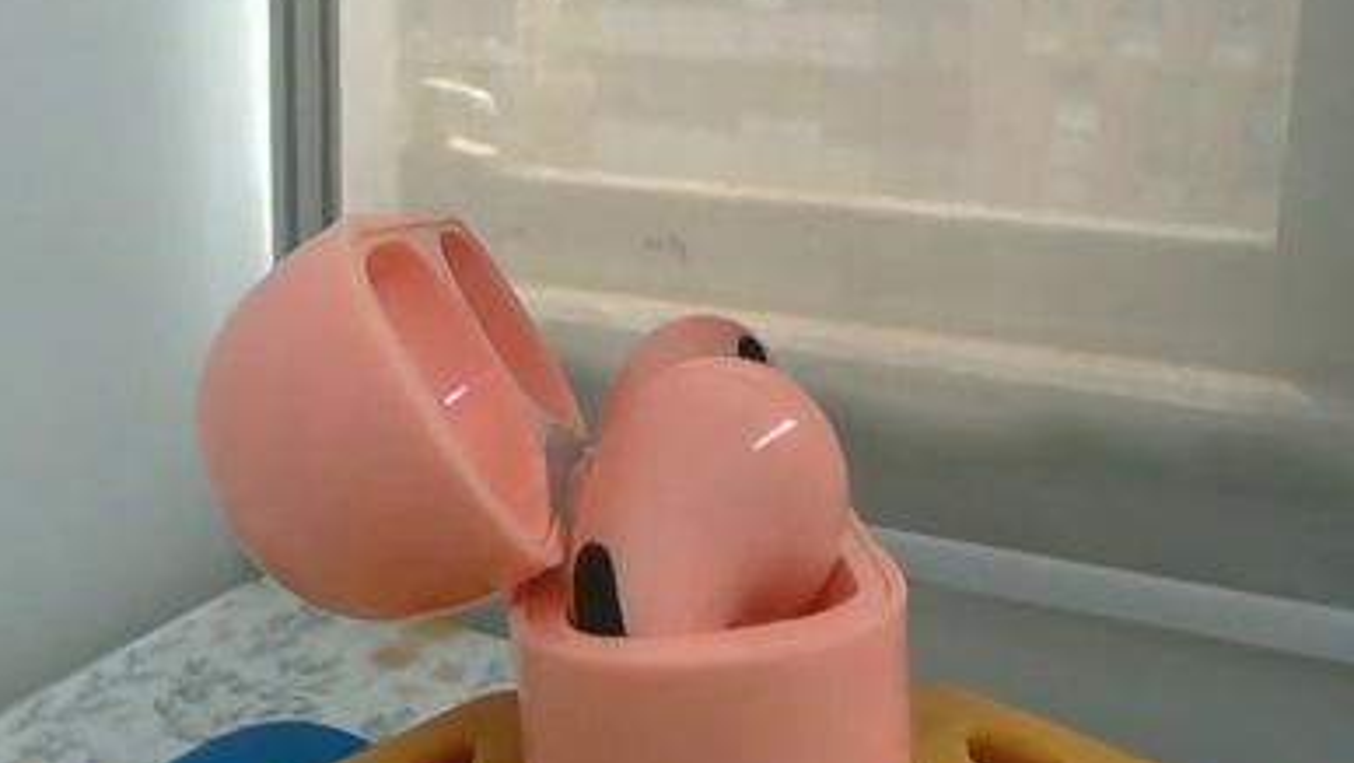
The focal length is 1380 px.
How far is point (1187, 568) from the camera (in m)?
0.731
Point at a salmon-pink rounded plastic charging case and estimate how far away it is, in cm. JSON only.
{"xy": [390, 421], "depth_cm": 6.8}
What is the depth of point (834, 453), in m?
0.078
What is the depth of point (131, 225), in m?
0.770
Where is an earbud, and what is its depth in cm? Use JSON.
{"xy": [708, 516], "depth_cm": 7.2}
